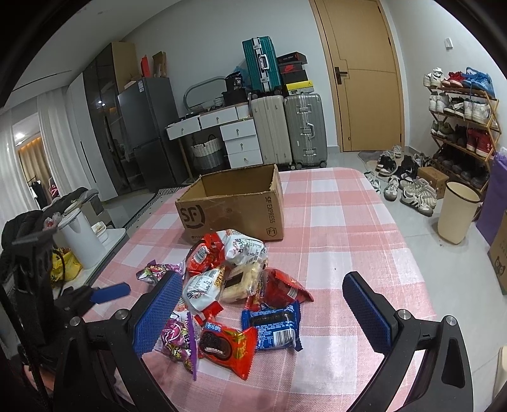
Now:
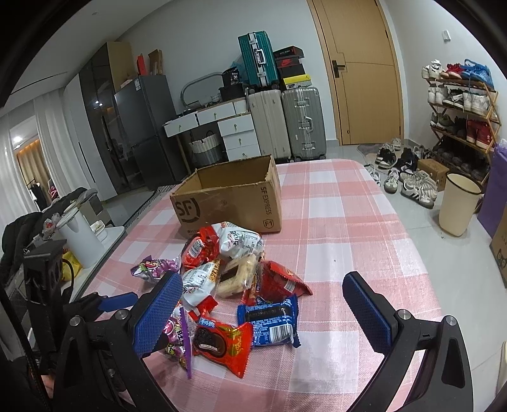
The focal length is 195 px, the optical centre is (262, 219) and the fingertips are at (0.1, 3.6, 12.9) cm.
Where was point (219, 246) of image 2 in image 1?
[225, 253]
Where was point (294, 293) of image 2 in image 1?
[296, 299]
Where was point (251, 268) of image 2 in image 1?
[255, 275]
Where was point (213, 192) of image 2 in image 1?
[218, 200]
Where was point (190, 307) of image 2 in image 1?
[196, 312]
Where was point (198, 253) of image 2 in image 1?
[203, 259]
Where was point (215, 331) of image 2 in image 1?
[221, 335]
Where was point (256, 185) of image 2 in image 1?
[261, 194]
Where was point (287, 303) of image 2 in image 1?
[290, 309]
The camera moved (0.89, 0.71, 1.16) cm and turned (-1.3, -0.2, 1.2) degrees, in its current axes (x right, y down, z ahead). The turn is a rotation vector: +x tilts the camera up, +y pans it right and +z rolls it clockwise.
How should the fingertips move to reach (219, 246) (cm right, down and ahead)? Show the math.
In image 1: (225, 253)
Lens distortion: small
With the camera's turn undone = (225, 253) rotated by (1.3, 0.2, -1.2) degrees = (227, 249)
Disparity in x = 227 - 219 = 8 px, too small to triangulate
Depth by eye ≈ 30.6 cm
Right of the camera = (x - centre x) · depth / focal length = (219 - 262) · 30.6 / 195 = -6.7 cm
Down from the camera = (y - centre y) · depth / focal length = (246 - 219) · 30.6 / 195 = 4.2 cm
Offset = (right, down, depth) - fingertips = (-6.7, 4.2, 30.6) - (0.1, 3.6, 12.9) = (-6.8, 0.6, 17.7) cm
Between the fingers? no
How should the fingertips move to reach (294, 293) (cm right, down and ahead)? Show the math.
In image 1: (296, 299)
Lens distortion: small
With the camera's turn undone = (296, 299) rotated by (1.3, 0.2, -1.2) degrees = (298, 293)
Disparity in x = 298 - 294 = 4 px, too small to triangulate
Depth by eye ≈ 24.3 cm
Right of the camera ≈ 4.3 cm
Down from the camera ≈ 9.7 cm
Offset = (right, down, depth) - fingertips = (4.3, 9.7, 24.3) - (0.1, 3.6, 12.9) = (4.2, 6.1, 11.4) cm
Between the fingers? no
